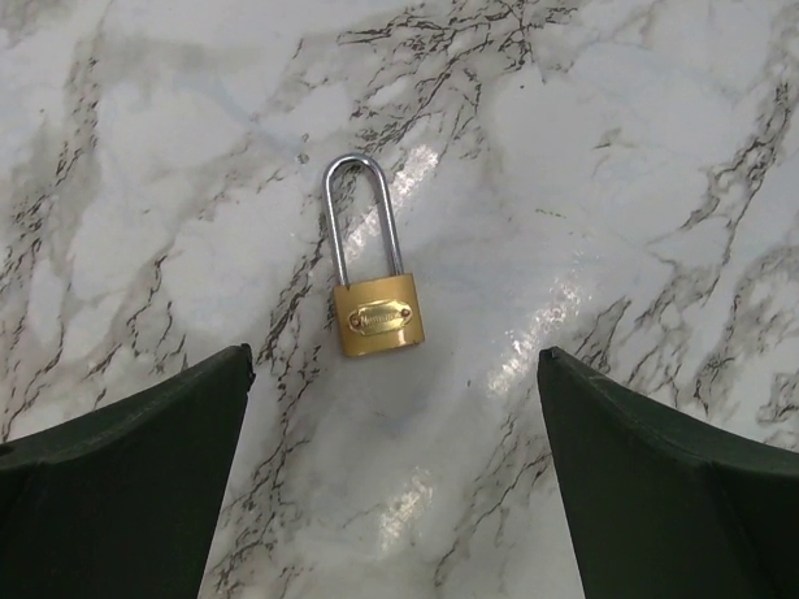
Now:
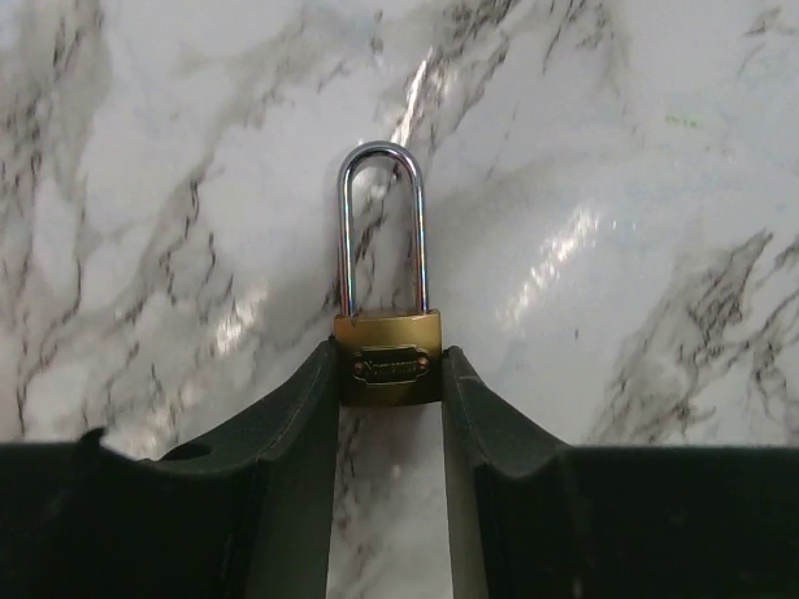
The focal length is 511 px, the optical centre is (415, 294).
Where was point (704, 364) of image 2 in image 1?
hidden
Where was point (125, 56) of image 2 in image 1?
[111, 168]
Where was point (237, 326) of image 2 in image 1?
hidden
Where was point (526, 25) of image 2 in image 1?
[420, 142]
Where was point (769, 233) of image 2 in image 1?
[628, 299]
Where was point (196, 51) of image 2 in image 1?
[165, 164]
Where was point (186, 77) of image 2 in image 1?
[156, 183]
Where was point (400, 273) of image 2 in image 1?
[321, 333]
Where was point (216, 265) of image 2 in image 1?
[172, 326]
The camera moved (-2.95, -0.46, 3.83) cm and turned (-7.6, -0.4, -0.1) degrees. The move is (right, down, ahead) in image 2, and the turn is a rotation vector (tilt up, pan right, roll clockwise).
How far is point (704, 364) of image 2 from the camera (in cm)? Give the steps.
Match in image 1: hidden, so can't triangulate
Estimated depth ~ 17.1 cm
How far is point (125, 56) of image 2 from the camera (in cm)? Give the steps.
Match in image 1: (111, 168)
Lens distortion: small
With the camera's turn undone = (111, 168) rotated by (7.6, 0.4, 0.1) degrees = (103, 93)
Parallax in y = 93 - 56 = 37 px
Pixels from centre = 93 - 294 = -201 px
Depth = (focal length * move down - pixels from centre * move ahead) / parallax = (511 * (-0.46) - (-201) * 3.83) / 37 = (-235.06 - (-769.83)) / 37 = 534.77 / 37 = 14.5 cm
